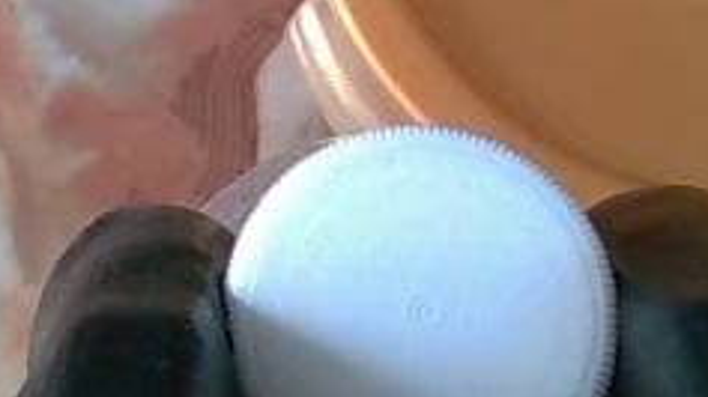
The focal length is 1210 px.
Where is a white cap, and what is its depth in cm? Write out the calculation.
Location: (419, 294)
Endpoints: (231, 325), (610, 325)
Size in pixels = 610 - 231 = 379 px
Physical size: about 2.6 cm
Distance = focal length * physical size / size in pixels = 1210 * 2.6 / 379 = 8.3 cm
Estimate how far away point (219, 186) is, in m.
0.229
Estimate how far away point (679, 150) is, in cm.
17.8
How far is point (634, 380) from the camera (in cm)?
8.1
